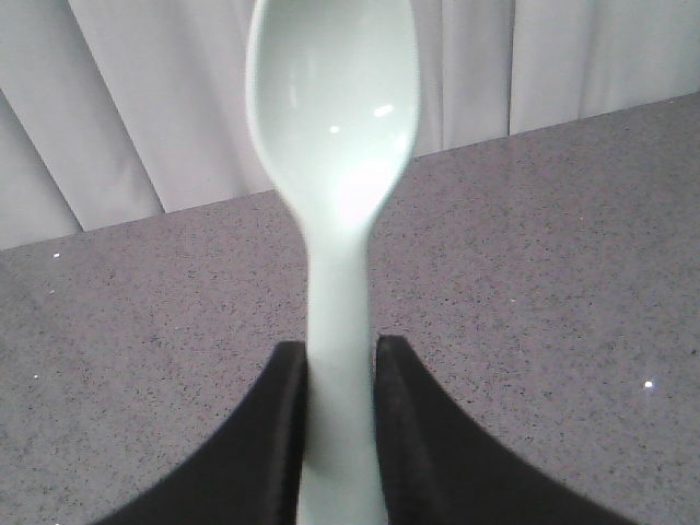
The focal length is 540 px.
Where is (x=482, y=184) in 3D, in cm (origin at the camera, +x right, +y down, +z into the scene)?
(18.2, -7.2, 68.8)

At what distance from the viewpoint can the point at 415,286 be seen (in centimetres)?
57.6

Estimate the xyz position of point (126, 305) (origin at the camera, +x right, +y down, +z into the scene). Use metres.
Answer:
(-0.250, 0.076, 0.633)

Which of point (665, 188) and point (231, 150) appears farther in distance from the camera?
point (231, 150)

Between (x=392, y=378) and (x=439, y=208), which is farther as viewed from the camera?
(x=439, y=208)

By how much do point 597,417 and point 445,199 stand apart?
0.320 metres

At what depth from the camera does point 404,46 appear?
13.5 centimetres

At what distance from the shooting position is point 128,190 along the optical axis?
2.435 ft

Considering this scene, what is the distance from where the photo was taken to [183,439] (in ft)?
1.583

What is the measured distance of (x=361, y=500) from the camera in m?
0.099

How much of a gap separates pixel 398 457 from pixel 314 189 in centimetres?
7.2

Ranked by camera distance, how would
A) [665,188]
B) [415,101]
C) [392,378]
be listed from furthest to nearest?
[665,188] > [415,101] > [392,378]

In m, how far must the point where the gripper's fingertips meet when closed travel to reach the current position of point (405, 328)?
0.421

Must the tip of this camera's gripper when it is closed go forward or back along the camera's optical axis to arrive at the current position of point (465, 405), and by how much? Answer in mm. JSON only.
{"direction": "forward", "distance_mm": 338}

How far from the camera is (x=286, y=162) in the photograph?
0.133m

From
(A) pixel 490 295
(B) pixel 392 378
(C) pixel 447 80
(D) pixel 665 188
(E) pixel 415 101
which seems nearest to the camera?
(B) pixel 392 378

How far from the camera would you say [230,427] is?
8.0 cm

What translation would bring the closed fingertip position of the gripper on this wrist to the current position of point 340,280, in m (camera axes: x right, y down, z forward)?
(0.000, -0.021, 0.001)

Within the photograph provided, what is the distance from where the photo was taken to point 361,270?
12.4cm

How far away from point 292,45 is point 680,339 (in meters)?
0.474

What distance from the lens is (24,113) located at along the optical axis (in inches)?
25.53

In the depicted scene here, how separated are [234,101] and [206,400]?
383 mm

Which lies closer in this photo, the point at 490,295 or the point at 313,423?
the point at 313,423

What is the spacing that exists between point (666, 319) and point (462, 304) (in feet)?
0.586

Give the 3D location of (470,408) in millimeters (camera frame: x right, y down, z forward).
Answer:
(110, 142, 456)

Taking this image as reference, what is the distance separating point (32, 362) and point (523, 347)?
1.679 feet

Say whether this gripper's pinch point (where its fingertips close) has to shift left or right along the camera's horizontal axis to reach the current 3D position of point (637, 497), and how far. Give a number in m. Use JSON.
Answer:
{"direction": "right", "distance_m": 0.208}
